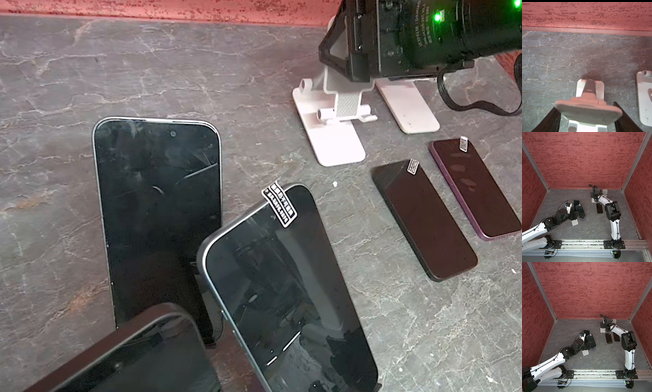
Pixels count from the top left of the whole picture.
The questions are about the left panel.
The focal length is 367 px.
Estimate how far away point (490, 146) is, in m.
0.549
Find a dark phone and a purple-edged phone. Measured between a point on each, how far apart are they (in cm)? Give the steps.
Dark phone: pixel (423, 219), depth ≈ 42.7 cm
Purple-edged phone: pixel (475, 185), depth ≈ 48.0 cm
Gap across the image ≈ 9.6 cm
Depth gap = 48.0 - 42.7 = 5.3 cm
Total distance = sqrt(gap across the image^2 + depth gap^2) = sqrt(9.6^2 + 5.3^2) = 11.0 cm
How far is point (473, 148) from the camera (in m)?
0.515
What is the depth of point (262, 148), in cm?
42.2
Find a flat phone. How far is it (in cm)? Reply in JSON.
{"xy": [154, 208], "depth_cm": 22.7}
